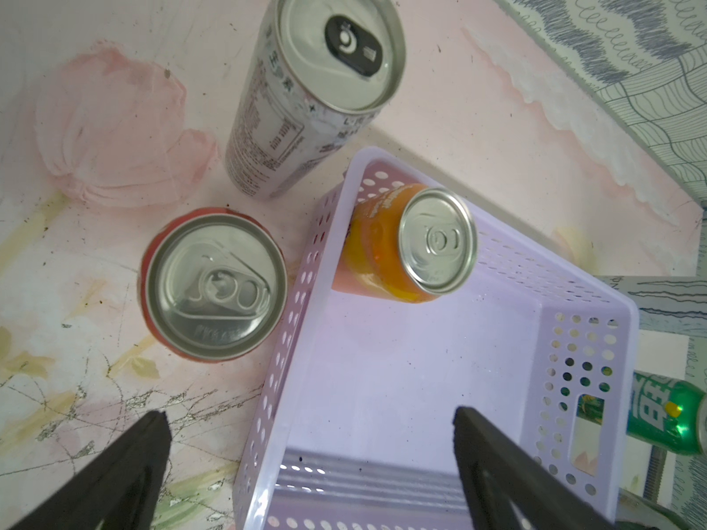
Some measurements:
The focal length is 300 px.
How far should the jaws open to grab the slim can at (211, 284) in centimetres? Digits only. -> 5.8
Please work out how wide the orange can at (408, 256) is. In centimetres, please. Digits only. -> 7.4
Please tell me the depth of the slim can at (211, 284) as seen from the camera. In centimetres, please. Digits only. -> 11.9
